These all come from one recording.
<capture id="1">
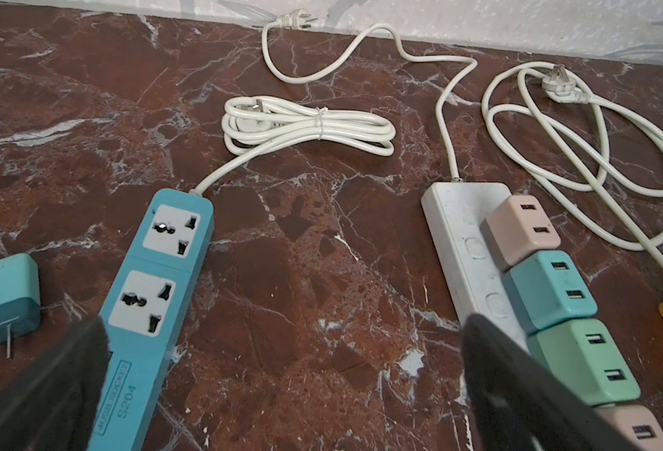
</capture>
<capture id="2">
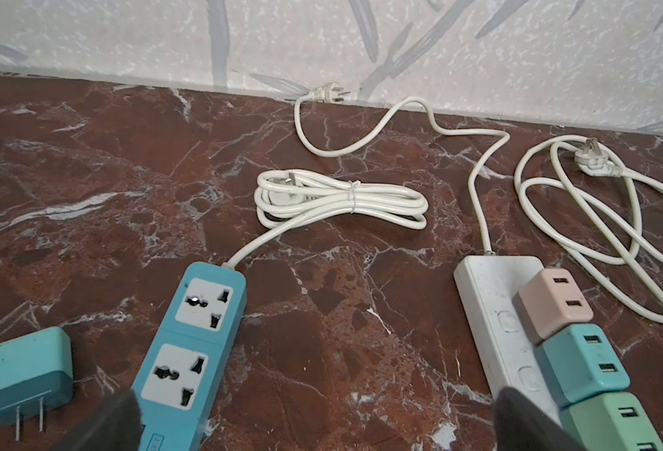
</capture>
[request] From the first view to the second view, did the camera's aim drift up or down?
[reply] Up
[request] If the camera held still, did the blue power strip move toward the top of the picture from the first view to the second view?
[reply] No
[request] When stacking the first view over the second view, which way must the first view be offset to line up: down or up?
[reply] Down
